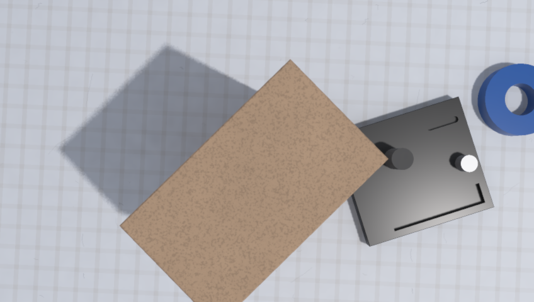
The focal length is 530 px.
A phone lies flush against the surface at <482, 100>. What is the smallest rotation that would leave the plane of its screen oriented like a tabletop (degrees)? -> 88 deg
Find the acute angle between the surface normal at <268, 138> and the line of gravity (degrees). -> 0 deg
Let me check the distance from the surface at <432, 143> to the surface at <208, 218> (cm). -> 30.3cm
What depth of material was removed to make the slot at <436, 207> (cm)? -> 0.6cm
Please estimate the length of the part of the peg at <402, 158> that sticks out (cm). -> 3.4cm
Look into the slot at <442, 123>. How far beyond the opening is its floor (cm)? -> 0.4cm
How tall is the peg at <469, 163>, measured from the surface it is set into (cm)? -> 1.6cm
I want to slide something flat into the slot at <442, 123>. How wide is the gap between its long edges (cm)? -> 0.6cm
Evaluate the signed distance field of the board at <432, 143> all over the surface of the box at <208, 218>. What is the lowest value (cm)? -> 0.5cm
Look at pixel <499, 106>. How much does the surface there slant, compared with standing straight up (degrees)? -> 90 deg
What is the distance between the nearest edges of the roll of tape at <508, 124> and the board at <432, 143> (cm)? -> 2.1cm
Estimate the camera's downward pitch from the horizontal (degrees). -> 89 deg
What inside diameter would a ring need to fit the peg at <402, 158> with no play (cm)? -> 2.1cm
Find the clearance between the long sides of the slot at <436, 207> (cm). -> 2.0cm
